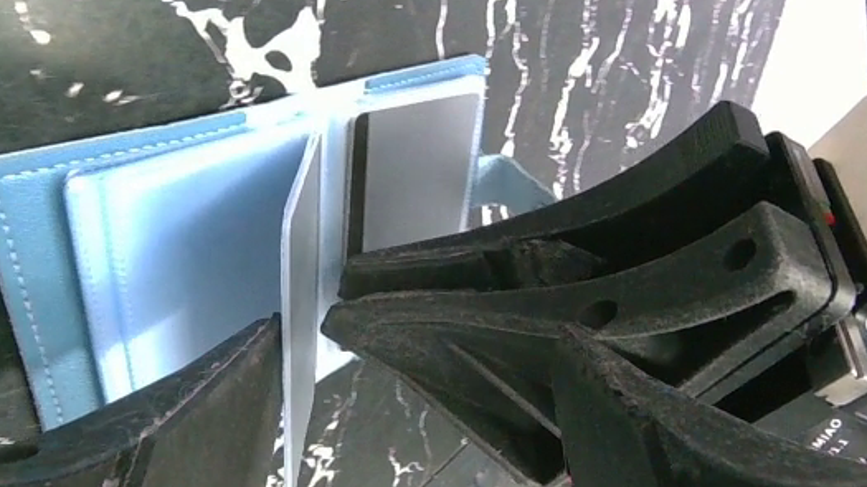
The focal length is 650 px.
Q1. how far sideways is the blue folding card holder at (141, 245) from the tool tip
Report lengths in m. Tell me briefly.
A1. 0.061 metres left, approximately.

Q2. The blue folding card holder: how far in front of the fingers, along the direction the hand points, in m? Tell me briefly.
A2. Close to 0.011 metres.

